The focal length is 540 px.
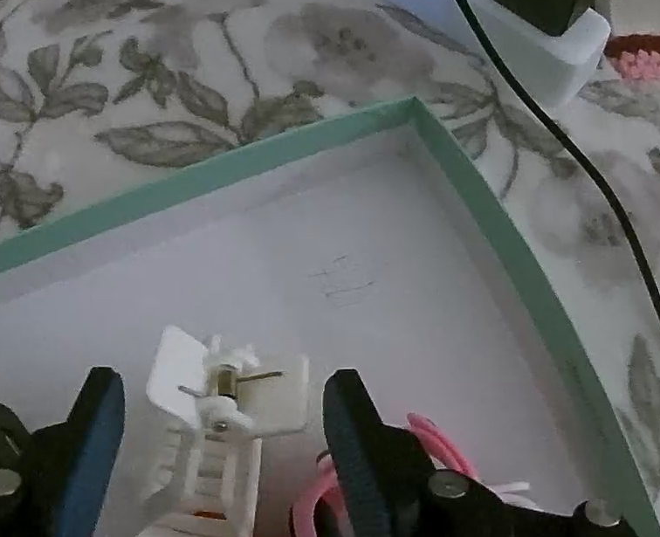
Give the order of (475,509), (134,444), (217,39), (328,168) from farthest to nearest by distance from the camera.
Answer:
(217,39)
(328,168)
(134,444)
(475,509)

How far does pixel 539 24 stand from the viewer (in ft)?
0.652

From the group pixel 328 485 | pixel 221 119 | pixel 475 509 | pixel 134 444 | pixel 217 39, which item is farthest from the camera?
pixel 217 39

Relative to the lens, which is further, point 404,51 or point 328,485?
point 404,51

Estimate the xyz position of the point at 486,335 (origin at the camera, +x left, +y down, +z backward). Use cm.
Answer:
(-5.2, 2.2, -17.1)

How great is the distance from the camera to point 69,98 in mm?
222

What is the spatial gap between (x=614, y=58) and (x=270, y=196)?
201 mm

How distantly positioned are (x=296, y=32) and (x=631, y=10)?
191mm

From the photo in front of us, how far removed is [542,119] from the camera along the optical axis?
0.654 ft

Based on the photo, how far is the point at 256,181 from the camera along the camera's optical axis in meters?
0.181

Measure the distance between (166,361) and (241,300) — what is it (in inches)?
2.71

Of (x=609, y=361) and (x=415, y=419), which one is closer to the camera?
(x=415, y=419)

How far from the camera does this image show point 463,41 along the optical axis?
0.231 m

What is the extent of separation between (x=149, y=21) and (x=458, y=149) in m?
0.174

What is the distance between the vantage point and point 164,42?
0.765 feet

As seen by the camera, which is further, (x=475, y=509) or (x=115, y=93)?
(x=115, y=93)

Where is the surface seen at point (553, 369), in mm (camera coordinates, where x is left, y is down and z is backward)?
(-70, 31, -156)

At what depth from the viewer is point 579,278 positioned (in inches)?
7.18

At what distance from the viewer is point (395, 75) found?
8.84 inches

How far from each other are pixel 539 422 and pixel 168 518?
11.4 cm

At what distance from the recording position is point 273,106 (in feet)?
0.711

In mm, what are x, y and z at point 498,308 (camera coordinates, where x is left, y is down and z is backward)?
(-57, 14, -175)

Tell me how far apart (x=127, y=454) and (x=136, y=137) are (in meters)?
0.130
